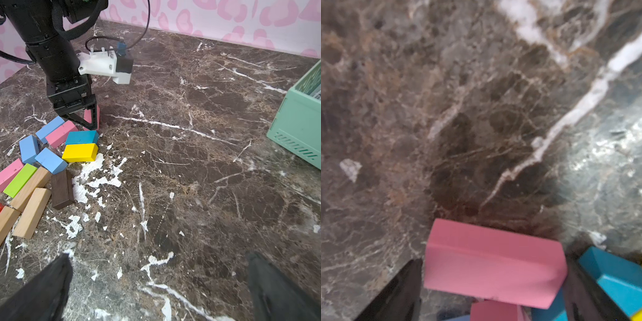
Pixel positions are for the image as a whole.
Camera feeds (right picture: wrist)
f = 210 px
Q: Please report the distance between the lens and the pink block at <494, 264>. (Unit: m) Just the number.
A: 0.085
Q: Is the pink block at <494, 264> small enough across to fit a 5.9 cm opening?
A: yep
